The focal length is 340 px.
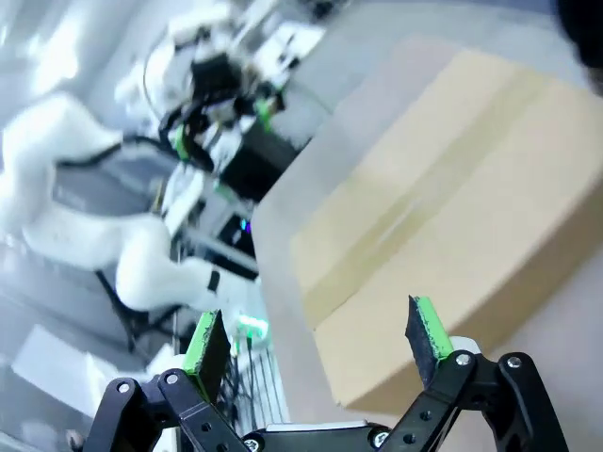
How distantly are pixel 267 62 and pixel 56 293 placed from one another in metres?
3.33

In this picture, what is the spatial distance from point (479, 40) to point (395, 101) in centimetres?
180.1

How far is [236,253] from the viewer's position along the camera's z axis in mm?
2167

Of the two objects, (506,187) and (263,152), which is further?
(263,152)

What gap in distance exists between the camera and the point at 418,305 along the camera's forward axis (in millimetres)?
127

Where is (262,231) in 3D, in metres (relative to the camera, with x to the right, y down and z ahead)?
(-0.092, -0.004, 0.789)

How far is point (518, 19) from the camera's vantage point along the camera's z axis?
1.53m

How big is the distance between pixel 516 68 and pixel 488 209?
0.17 m

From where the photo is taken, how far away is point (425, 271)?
0.898 feet

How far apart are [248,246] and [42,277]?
278.4 centimetres

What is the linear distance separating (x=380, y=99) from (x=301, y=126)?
8.203ft

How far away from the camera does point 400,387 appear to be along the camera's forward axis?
27.5 centimetres

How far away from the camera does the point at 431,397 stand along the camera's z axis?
0.08 meters

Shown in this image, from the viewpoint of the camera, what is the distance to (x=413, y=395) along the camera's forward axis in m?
0.29

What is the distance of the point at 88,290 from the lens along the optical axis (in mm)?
3447

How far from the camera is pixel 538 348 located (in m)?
0.25

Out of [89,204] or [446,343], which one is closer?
[446,343]

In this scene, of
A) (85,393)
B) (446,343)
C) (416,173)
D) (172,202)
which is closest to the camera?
(446,343)

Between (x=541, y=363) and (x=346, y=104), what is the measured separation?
2.214 ft

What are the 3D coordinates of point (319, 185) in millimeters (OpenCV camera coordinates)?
(35, -93, 678)

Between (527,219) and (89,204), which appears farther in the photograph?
(89,204)

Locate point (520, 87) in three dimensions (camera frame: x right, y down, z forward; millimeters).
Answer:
(210, -140, 261)

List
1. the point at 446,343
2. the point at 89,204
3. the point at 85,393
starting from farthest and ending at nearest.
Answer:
the point at 89,204, the point at 85,393, the point at 446,343
